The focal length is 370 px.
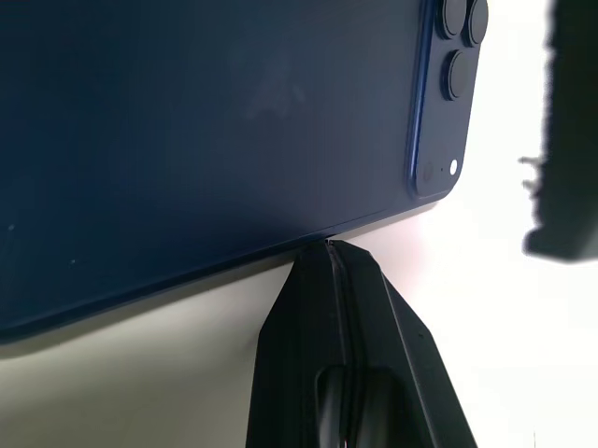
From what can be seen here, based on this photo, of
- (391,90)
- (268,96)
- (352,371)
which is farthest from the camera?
(391,90)

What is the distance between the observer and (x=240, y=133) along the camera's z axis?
7.5cm

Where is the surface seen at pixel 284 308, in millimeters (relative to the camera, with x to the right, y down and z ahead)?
(-2, 15, 67)

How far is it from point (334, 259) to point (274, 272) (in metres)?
0.018

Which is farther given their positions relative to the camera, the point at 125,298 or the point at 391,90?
the point at 391,90

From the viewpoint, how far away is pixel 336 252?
0.269 ft

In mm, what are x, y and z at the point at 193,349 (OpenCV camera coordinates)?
(-22, 27, 79)

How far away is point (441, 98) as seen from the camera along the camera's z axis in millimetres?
122

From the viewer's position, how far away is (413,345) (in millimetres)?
63

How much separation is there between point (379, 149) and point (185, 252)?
0.208 ft

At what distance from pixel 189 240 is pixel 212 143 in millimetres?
20

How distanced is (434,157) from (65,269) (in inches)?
4.38

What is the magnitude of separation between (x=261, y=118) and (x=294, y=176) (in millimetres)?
15

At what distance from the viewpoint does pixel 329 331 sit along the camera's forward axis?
0.060 m

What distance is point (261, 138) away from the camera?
0.078 metres

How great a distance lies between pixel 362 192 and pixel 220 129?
4.7 cm

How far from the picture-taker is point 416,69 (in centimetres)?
11.1

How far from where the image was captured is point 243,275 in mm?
85

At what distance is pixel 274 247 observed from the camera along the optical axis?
8.7 centimetres

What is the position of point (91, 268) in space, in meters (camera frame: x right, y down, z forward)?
(-0.035, 0.008, 0.063)

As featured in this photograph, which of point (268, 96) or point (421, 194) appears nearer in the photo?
point (268, 96)

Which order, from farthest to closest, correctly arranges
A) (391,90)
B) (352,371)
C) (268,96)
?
1. (391,90)
2. (268,96)
3. (352,371)

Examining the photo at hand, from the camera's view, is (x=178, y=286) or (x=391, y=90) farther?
(x=391, y=90)
